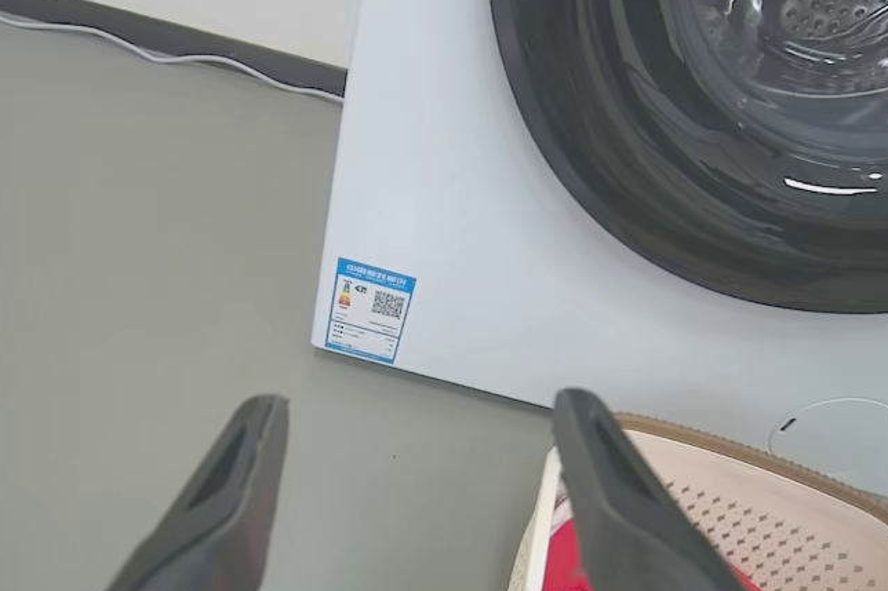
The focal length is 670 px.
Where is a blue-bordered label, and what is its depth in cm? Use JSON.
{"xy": [374, 292], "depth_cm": 58.6}
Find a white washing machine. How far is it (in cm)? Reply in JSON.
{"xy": [822, 102], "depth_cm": 43.3}
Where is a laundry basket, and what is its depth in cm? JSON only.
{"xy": [858, 577], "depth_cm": 47.9}
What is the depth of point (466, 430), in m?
0.63
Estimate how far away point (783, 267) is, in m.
0.47
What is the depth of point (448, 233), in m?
0.53
